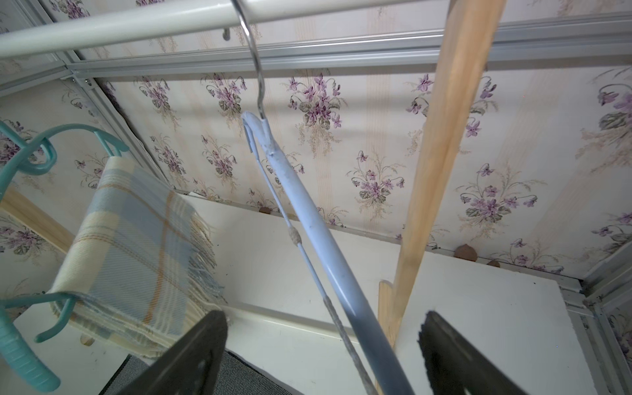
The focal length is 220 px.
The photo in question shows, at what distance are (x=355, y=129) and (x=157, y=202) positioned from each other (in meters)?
0.372

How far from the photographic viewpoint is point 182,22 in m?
0.109

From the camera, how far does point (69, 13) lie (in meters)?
0.499

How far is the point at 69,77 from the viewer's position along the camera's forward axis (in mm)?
554

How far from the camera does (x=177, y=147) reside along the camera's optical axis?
679mm

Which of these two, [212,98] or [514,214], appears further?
[212,98]

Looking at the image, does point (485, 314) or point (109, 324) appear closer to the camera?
point (109, 324)

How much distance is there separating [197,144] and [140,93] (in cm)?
18.3

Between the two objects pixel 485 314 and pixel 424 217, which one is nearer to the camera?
pixel 424 217

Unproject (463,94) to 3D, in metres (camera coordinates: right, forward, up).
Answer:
(0.060, 0.091, 0.039)

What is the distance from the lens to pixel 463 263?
1.552ft

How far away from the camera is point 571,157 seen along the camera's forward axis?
1.082 feet

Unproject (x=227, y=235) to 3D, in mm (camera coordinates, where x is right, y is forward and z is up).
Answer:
(-249, 609, -100)

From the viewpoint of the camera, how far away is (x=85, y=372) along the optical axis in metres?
0.419

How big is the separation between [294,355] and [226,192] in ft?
1.618

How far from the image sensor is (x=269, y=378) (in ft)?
1.247

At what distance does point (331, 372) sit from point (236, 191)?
0.517 meters

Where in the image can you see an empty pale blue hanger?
[307, 218]
